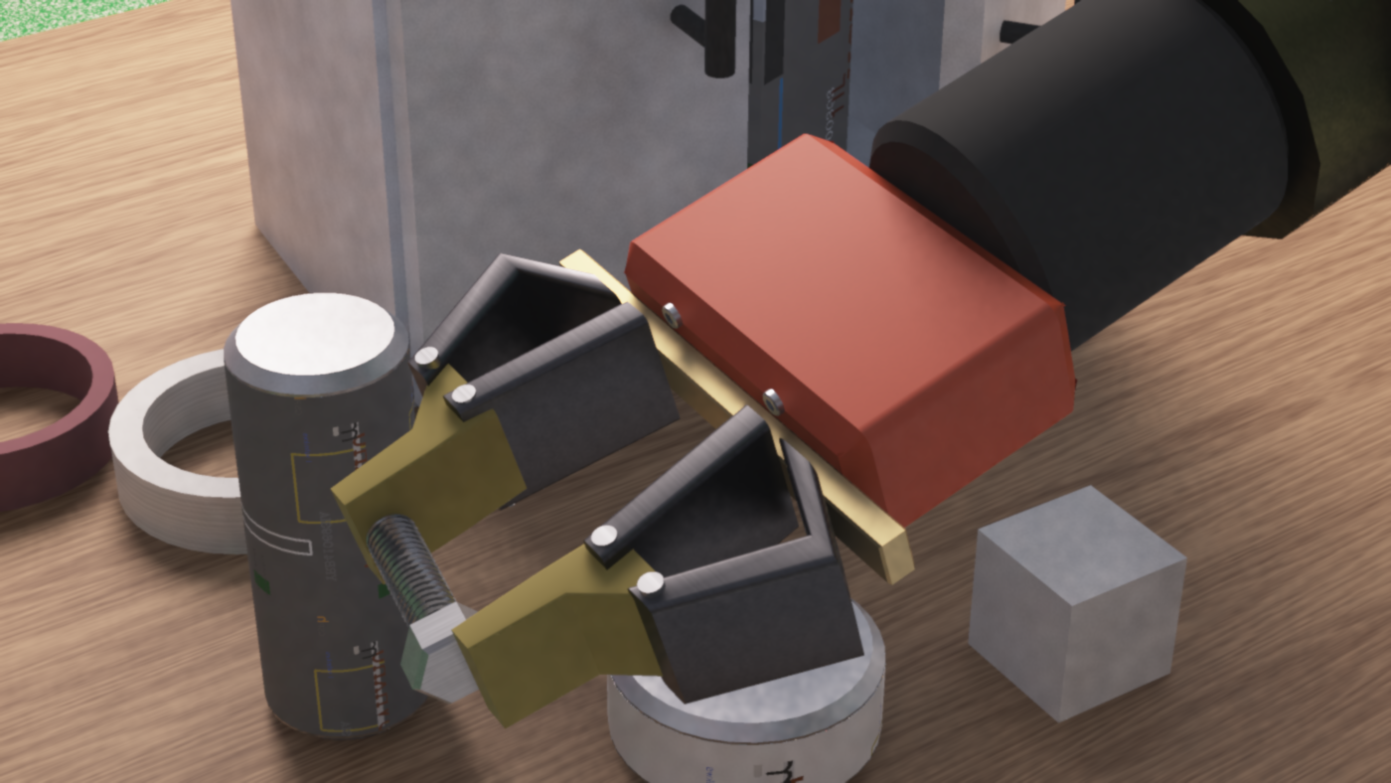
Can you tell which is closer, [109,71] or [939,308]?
[939,308]

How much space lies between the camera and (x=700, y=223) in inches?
18.07

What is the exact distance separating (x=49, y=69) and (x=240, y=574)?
0.43 metres

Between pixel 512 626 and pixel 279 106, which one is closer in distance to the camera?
pixel 512 626

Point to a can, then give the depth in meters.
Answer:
(303, 553), 0.681 meters

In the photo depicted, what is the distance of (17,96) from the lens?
1.11 metres

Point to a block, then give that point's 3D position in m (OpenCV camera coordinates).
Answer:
[1075,601], at (0.115, 0.064, 0.709)

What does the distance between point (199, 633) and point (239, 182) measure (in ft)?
1.05

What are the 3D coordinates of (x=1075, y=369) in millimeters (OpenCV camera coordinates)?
(148, -9, 908)

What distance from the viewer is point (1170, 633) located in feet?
2.44

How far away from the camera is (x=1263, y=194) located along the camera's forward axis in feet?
1.49

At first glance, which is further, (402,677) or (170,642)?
(170,642)

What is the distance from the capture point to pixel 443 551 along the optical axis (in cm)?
80.6

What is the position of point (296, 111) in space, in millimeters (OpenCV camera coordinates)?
(-154, -108, 905)

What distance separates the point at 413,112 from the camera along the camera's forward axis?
804mm

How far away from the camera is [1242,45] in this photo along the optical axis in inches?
17.64

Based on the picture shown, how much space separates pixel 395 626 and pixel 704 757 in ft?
0.34

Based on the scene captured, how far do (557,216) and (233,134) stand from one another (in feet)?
0.92

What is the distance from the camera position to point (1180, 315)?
0.94m
